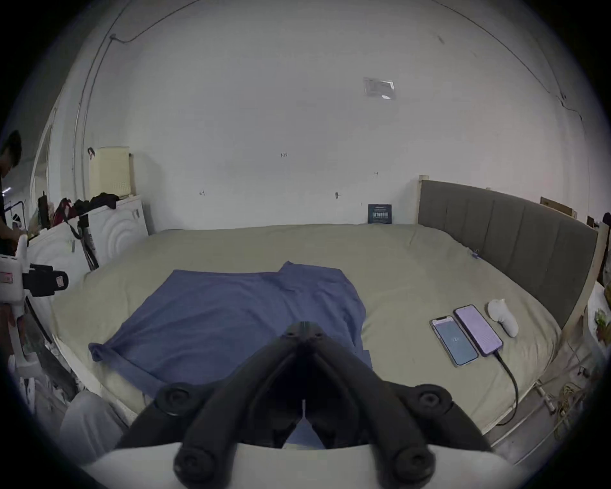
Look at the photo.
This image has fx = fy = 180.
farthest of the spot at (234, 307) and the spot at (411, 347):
The spot at (234, 307).
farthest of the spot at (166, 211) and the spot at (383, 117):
The spot at (166, 211).
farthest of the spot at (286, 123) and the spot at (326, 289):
The spot at (286, 123).
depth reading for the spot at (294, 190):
1170 millimetres.
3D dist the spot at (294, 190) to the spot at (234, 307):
904 millimetres.
